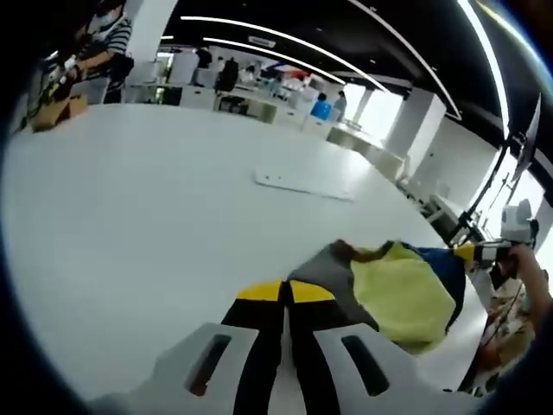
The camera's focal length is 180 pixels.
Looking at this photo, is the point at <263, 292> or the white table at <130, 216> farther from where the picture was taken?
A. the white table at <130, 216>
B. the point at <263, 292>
A.
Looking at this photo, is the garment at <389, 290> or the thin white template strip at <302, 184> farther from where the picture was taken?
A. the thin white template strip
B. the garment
A.
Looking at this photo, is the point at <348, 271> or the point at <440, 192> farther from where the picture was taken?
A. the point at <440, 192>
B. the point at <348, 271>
A.
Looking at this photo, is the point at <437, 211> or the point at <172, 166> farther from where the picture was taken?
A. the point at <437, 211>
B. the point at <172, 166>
A.
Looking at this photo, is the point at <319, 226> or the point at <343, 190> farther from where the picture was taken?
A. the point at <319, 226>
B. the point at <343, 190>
B.
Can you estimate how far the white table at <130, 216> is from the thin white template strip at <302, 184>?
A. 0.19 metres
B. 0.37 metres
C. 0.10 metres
B.
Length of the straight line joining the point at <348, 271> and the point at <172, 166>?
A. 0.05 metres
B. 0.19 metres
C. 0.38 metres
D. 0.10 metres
C.
